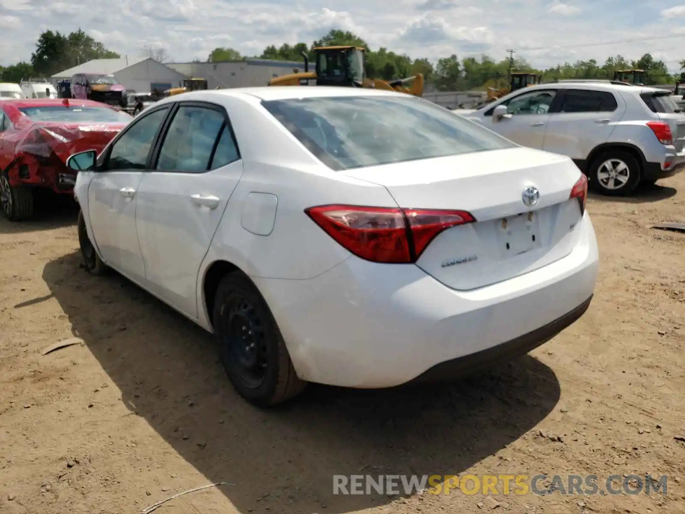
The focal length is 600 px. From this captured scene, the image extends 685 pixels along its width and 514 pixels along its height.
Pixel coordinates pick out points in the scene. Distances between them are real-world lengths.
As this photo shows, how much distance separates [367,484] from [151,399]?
55.4 inches

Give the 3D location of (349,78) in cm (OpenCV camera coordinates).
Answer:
(19, -509, 1703)

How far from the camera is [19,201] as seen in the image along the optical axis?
24.4 feet

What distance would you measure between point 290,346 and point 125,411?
1.17 m

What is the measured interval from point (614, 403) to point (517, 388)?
50 centimetres

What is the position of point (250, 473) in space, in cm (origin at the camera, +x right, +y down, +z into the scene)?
(-42, 98, 270)

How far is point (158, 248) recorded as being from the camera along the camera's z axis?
12.1 ft

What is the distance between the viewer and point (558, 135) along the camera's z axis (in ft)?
32.0

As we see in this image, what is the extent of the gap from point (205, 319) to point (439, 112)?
1.92 metres

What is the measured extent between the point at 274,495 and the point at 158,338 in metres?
1.91

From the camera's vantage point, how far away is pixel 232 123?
3227 mm

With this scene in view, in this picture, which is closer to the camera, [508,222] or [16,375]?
[508,222]

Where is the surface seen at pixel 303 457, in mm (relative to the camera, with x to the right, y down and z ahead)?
(-181, 939, 2801)

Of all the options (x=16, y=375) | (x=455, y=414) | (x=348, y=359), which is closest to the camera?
(x=348, y=359)

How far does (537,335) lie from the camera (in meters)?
2.76

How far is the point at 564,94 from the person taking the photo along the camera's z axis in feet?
32.3

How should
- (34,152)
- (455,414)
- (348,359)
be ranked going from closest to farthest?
(348,359) < (455,414) < (34,152)

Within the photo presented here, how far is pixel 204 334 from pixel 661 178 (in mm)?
7875

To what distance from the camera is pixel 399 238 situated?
2393mm

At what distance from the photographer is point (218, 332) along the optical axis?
3.29 meters

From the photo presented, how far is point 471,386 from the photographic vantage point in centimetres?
337

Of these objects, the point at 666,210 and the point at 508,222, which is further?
the point at 666,210
